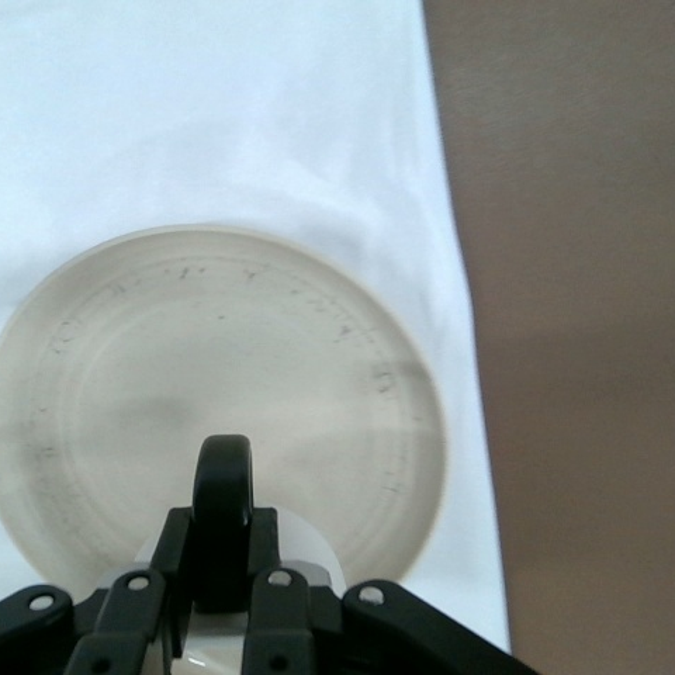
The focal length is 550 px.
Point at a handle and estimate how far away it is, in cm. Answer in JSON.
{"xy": [222, 506], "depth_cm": 15.3}
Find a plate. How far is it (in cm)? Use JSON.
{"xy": [213, 380], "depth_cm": 27.1}
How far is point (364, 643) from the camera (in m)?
0.104
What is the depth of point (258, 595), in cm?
11.2
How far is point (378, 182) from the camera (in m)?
0.244
